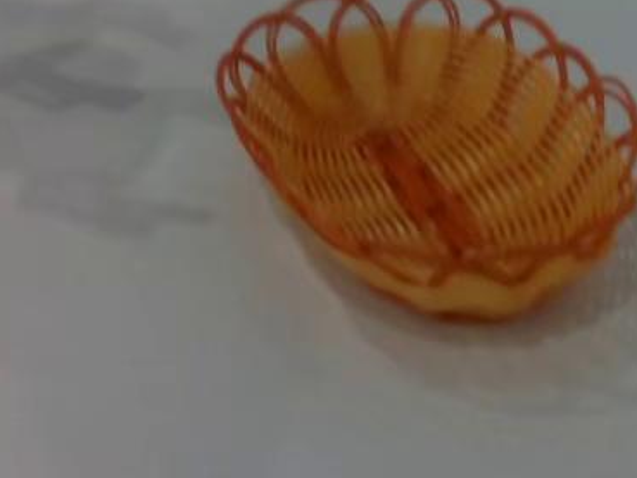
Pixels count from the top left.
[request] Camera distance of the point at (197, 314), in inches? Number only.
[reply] 13.7
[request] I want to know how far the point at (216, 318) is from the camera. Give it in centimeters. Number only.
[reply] 34.6
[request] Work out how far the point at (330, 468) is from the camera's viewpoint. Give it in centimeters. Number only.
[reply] 29.5
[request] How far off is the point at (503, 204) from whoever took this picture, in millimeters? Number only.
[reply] 366
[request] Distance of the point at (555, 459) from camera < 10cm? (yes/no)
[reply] no
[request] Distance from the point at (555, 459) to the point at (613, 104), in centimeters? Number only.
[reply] 18.8
